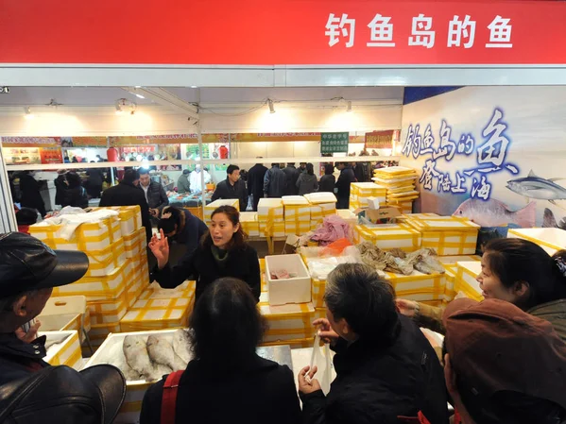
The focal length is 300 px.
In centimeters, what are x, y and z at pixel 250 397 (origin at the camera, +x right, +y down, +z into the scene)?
(-10, 57, 93)

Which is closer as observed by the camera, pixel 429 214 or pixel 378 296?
pixel 378 296

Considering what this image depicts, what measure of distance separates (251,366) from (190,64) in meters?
1.12

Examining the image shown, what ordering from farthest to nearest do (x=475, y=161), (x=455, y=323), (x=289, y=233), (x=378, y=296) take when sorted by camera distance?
1. (x=289, y=233)
2. (x=475, y=161)
3. (x=378, y=296)
4. (x=455, y=323)

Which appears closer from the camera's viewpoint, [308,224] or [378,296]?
[378,296]

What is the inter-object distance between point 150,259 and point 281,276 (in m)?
2.06

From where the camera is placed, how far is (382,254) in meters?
2.94

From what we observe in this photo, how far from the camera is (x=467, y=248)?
3.38 m

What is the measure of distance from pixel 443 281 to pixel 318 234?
5.63ft

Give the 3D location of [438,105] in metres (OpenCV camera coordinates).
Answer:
(2.47, -1.69, 4.78)

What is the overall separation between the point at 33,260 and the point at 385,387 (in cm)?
112

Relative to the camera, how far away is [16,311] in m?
0.85

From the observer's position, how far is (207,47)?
3.82 ft

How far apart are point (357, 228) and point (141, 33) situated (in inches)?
113

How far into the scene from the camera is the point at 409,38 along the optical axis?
122 cm

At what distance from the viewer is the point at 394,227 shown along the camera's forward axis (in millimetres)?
3449

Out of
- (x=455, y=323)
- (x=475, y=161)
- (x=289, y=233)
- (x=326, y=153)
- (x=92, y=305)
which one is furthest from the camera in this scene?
(x=326, y=153)

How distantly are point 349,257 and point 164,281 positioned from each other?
69.7 inches

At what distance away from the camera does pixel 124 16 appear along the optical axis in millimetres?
1125

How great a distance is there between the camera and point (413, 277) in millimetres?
2631

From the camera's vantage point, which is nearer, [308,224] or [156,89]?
[156,89]

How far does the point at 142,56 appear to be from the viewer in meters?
1.15

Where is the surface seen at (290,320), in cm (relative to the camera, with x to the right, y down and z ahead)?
(6, 92, 256)
